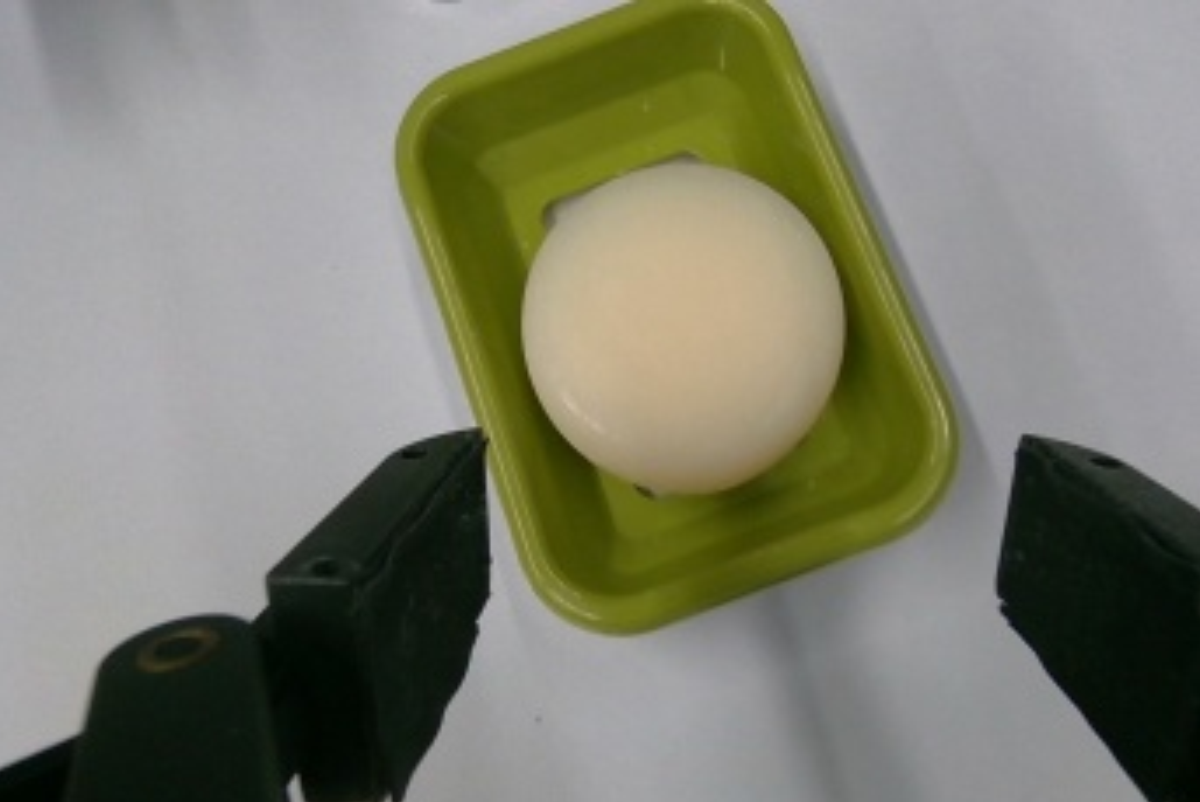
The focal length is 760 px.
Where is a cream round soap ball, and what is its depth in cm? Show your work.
Position in the image: (683, 323)
Endpoints: (682, 162), (682, 492)
Size in the image = 492 − 162 = 330 px
Actual size ≈ 6.6 cm
Distance from the camera = focal length × actual size / size in the image = 760 × 6.6 / 330 = 15.2 cm
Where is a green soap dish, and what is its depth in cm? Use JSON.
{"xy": [669, 78], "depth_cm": 18.5}
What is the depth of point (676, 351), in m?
0.144
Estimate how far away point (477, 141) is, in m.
0.182
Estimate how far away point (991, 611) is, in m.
0.181
